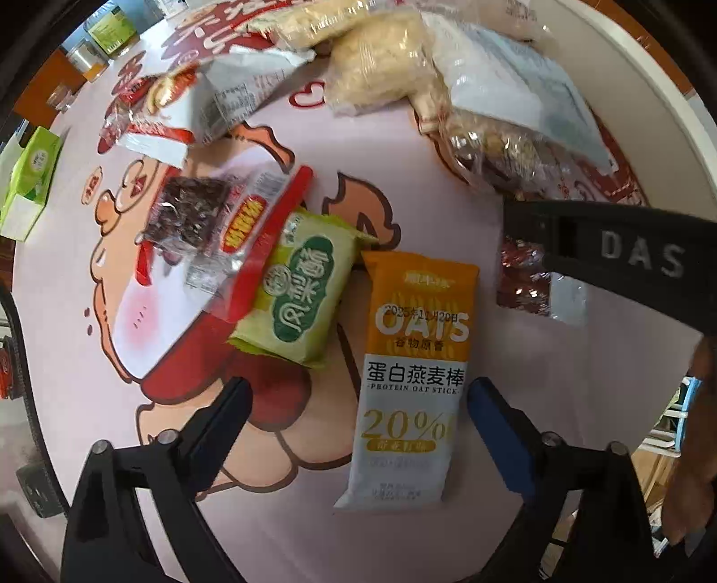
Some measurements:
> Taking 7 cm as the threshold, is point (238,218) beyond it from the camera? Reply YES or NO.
YES
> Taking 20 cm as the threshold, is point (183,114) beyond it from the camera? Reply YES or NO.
NO
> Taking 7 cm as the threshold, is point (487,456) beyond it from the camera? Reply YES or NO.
YES
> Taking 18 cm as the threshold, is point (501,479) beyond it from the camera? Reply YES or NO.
NO
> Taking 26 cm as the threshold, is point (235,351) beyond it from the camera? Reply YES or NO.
NO
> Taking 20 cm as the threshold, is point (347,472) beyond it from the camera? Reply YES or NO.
NO
